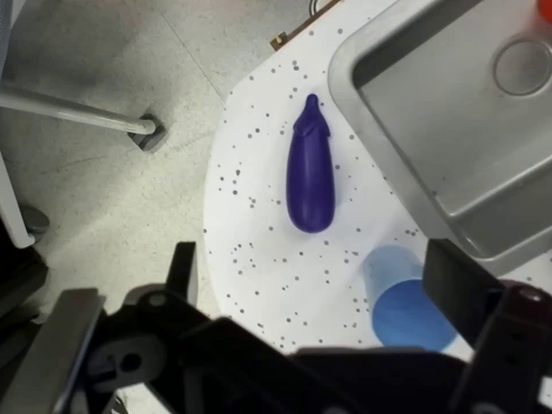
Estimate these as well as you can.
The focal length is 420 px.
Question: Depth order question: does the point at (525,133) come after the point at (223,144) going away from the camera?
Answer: yes

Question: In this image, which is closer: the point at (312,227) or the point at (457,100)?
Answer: point at (312,227)

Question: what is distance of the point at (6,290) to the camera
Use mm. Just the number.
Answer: 808

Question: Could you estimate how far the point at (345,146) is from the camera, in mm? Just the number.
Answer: 274

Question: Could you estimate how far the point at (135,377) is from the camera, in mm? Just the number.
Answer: 113

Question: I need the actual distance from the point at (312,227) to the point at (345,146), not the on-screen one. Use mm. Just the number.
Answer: 57

